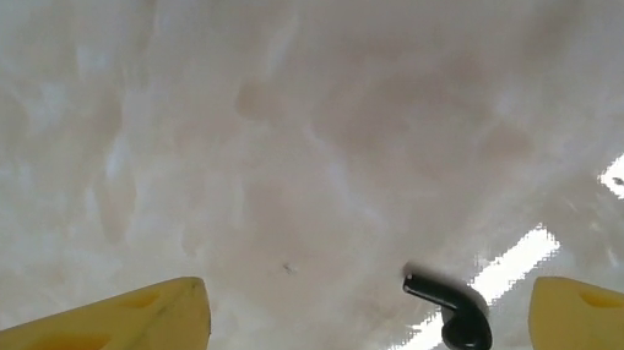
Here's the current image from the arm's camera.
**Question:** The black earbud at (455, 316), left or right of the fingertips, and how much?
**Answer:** 28mm to the right

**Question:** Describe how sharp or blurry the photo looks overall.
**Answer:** slightly blurry and soft

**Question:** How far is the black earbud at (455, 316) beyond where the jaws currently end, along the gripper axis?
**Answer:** Around 42mm

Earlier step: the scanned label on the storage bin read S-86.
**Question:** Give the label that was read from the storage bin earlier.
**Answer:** S-86

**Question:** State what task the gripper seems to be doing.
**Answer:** probably reaching to pick up a small object

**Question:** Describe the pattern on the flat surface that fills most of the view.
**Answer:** mottled, marble-like beige and whitish patches

